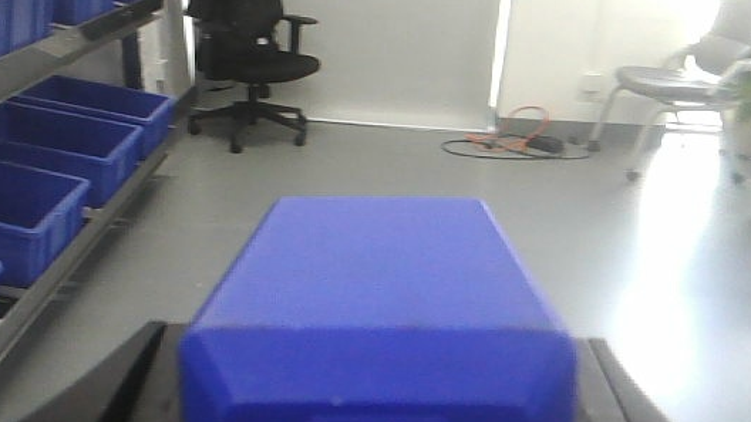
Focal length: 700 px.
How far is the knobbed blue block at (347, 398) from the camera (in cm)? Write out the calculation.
Real size ≈ 4.3 cm
Endpoints: (182, 398), (575, 398)
Apparent size = 575 - 182 = 393 px
Distance = focal length × real size / apparent size = 700 × 4.3 / 393 = 7.7 cm
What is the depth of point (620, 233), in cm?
258.1
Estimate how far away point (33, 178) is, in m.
1.849
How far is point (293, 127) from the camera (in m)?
3.388
